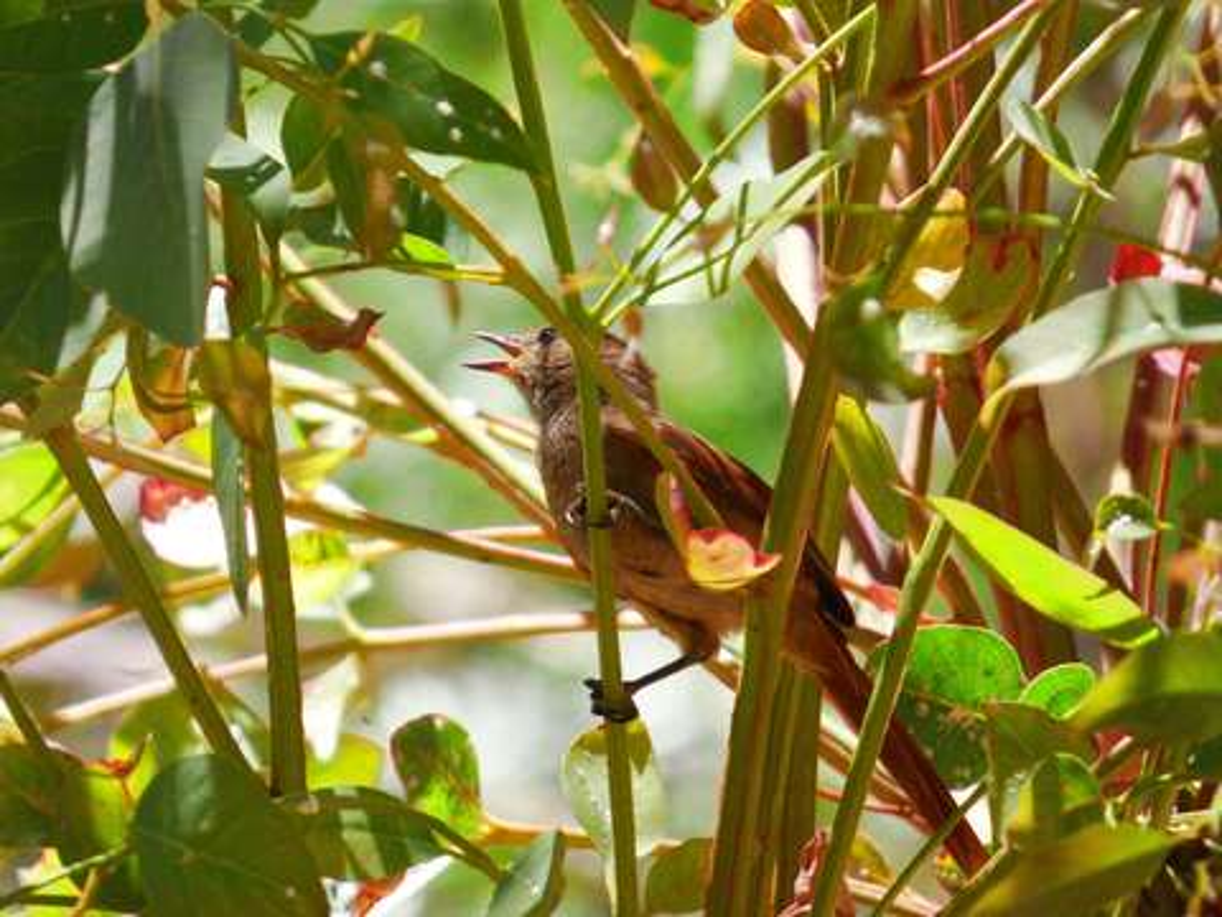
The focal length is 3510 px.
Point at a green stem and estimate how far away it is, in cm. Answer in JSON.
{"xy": [141, 589], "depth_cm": 84.3}
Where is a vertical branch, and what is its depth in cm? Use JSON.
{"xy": [268, 510], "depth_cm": 82.8}
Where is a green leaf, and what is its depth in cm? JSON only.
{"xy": [151, 179], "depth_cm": 73.3}
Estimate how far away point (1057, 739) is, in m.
0.782
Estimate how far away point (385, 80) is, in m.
0.773
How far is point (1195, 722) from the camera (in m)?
0.758
